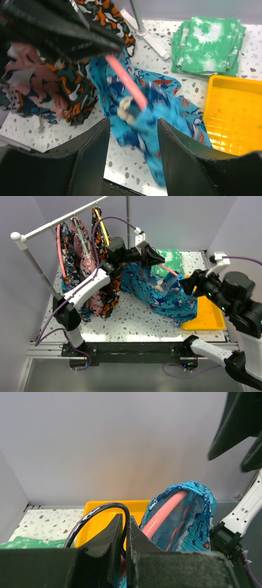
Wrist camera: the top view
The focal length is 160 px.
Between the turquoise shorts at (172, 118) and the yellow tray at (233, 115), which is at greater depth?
the yellow tray

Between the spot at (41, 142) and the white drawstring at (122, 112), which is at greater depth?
the spot at (41, 142)

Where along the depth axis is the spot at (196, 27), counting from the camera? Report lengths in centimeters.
62.0 centimeters

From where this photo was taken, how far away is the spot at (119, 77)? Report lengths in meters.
0.197 meters

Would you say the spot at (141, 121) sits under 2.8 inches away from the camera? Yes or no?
no

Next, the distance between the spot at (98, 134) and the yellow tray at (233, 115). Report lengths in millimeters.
549 millimeters

